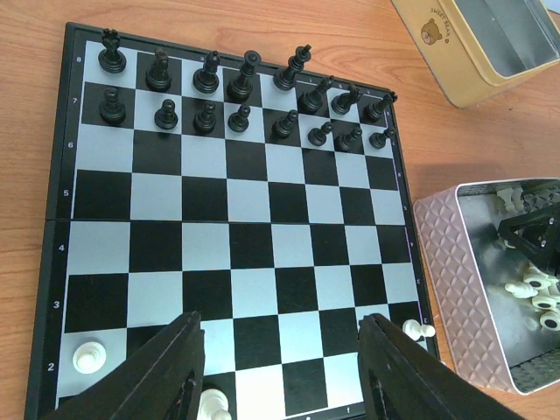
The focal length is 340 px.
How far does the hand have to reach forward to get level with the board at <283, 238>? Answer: 14.7 cm.
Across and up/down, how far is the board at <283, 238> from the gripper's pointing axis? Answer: 0.1 cm right / 5.1 cm down.
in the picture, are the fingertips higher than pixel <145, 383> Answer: Yes.
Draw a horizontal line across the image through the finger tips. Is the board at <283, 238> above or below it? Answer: Above.
